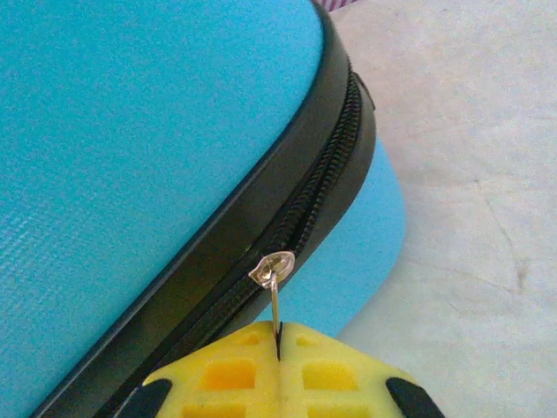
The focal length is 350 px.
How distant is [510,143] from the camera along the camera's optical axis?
17.5 centimetres

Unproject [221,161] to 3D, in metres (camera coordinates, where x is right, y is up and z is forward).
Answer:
(-0.014, 0.011, 0.082)

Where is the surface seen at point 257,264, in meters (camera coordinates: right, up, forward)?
(-0.006, -0.014, 0.090)

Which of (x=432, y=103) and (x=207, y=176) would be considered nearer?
(x=207, y=176)

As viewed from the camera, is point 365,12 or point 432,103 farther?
point 365,12

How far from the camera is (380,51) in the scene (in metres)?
0.259

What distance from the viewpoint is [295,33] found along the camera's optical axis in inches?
3.36

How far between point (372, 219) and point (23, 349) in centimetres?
11.7

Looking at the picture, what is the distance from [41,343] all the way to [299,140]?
0.075m

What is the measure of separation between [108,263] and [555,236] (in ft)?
0.561

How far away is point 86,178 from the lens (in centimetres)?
6.9

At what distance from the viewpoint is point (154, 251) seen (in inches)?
3.11

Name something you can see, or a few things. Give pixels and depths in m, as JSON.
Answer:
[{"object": "shell", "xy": [128, 131], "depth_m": 0.071}, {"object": "black zipper", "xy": [317, 197], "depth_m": 0.095}]

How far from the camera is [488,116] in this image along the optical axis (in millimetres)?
188

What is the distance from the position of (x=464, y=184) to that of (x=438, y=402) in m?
0.104

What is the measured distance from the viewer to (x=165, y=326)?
0.273ft

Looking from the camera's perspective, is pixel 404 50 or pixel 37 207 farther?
pixel 404 50

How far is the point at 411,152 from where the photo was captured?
0.675 ft
